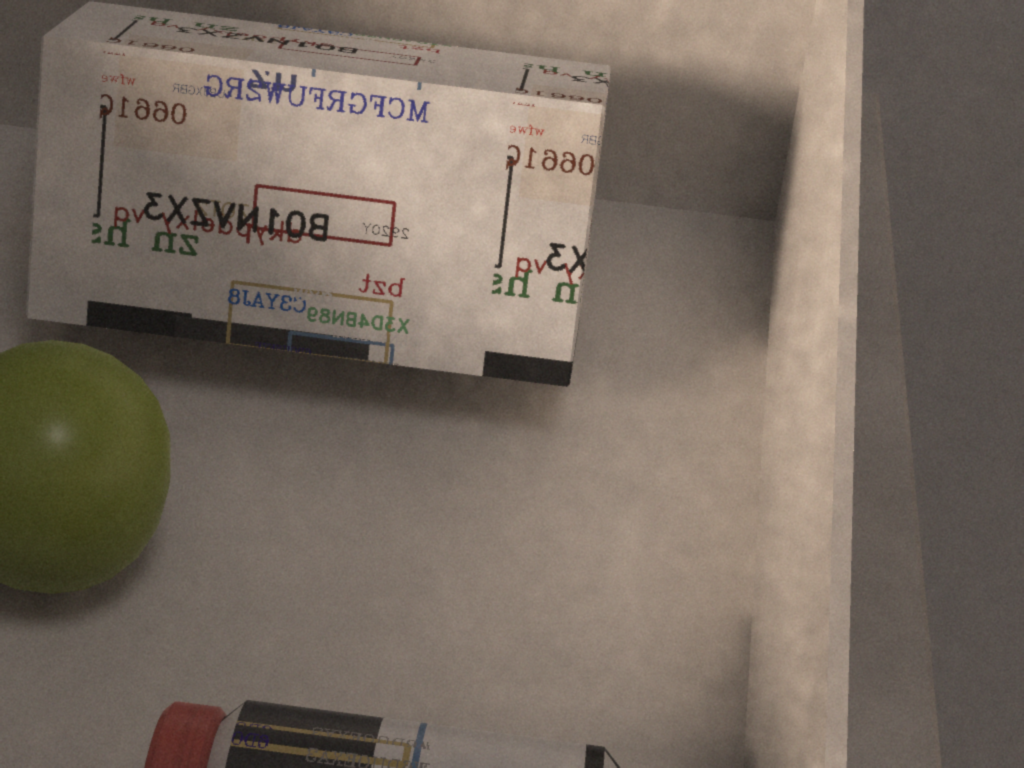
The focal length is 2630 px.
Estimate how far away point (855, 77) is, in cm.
68.2
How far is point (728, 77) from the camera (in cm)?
85.7
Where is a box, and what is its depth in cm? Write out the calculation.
Position in the image: (314, 191)
Endpoints: (35, 157), (590, 226)
Span in the image = √((590 − 35)² + (226 − 157)²) = 559 px
Actual span ≈ 16.6 cm
Distance from the camera = focal length × actual span ÷ span in the image = 2630 × 16.6 ÷ 559 = 78.1 cm
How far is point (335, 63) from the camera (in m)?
0.78
